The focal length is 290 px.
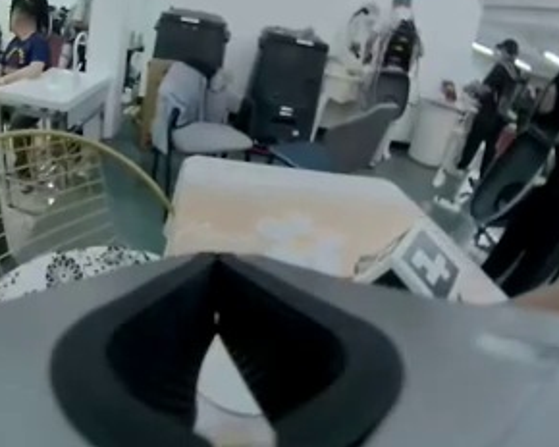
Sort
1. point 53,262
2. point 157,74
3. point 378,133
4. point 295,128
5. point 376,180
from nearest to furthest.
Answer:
1. point 53,262
2. point 376,180
3. point 378,133
4. point 157,74
5. point 295,128

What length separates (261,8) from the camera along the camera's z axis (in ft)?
7.345

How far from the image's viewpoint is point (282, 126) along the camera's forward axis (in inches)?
91.10

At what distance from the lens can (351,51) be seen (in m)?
2.767

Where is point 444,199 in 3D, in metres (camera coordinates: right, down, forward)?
(1.539, -0.139, 2.714)

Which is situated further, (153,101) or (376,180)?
(153,101)

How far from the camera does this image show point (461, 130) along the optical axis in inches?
121.72

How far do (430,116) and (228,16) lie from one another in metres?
2.529

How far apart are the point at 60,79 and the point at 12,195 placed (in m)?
0.825

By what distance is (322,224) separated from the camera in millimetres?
644

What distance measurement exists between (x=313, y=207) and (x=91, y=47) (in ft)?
6.126

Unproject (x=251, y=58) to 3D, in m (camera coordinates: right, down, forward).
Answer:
(-0.224, -1.587, 2.512)

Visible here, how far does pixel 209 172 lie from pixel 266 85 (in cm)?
169.3

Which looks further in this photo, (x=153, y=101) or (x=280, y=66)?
(x=280, y=66)

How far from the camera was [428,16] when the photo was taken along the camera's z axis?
9.174 ft

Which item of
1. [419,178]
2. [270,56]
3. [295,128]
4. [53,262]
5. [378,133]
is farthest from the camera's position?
[419,178]

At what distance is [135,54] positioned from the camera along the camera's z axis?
2.744 m

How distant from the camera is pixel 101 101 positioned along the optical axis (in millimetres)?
1581

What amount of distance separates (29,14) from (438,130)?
4.092m

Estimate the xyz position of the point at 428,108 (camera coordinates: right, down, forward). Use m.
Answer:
(1.777, -1.180, 3.119)

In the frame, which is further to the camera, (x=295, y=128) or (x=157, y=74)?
(x=295, y=128)

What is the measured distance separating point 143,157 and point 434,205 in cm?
243.8

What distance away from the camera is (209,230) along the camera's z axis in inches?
20.70
